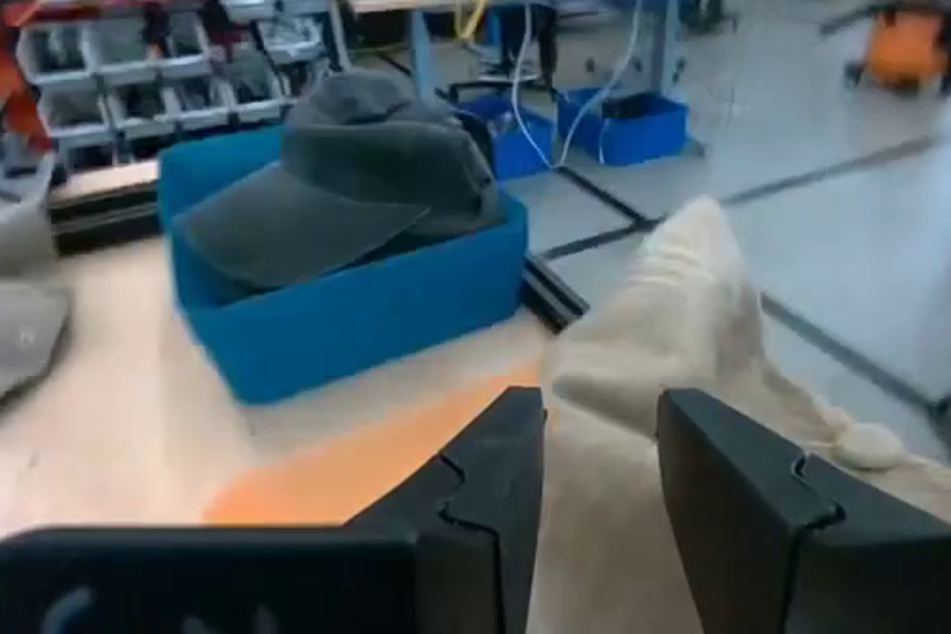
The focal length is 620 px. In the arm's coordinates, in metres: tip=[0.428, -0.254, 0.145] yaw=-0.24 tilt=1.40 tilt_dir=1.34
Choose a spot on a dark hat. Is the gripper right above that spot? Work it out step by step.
Dark hat: pixel (357, 150)
Where the gripper would land: below the picture
Error right in the picture ~ -0.122 m
Error up in the picture ~ 0.272 m
Picture right, in the arm's axes = (cos(yaw), sin(yaw)) = (cos(-0.24), sin(-0.24)) = (0.971, -0.238)
Picture up, in the arm's axes = (-sin(yaw), cos(yaw)) = (0.238, 0.971)
Move = error right * picture right + error up * picture up = -0.122 * (0.971, -0.238) + 0.272 * (0.238, 0.971) = (-0.054, 0.293) m
Goal = tip + move = (0.428, -0.254) + (-0.054, 0.293) = (0.374, 0.039) m
Distance to move = sqrt((-0.054)**2 + 0.293**2) = 0.298 m
Lined up (within 0.02 m)? 0.298 >= 0.02, so no
